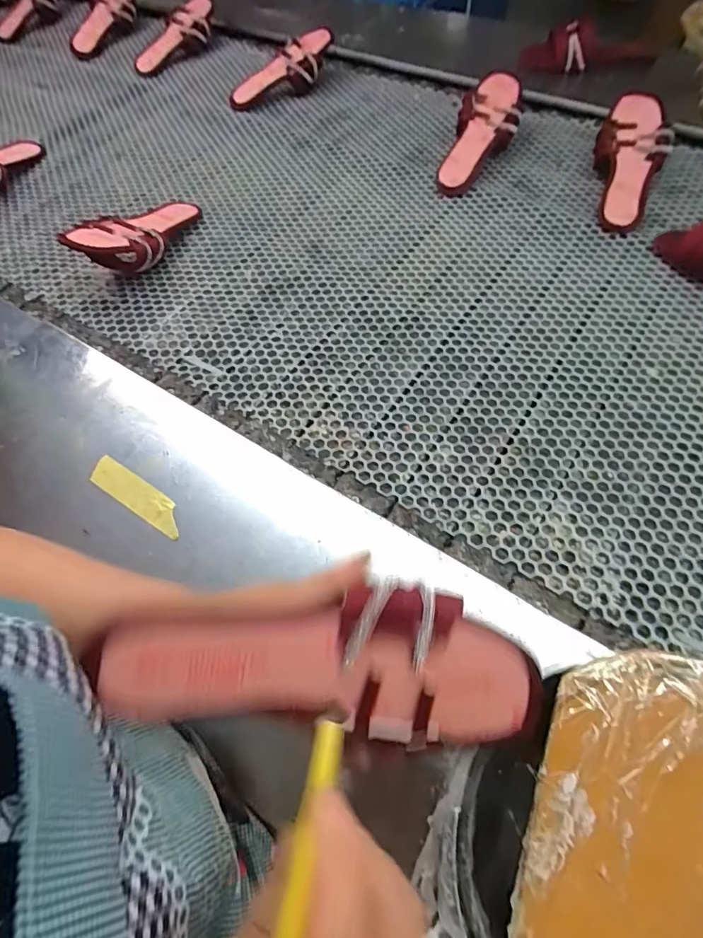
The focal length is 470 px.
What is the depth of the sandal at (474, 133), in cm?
75.3
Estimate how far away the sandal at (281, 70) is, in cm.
91.7
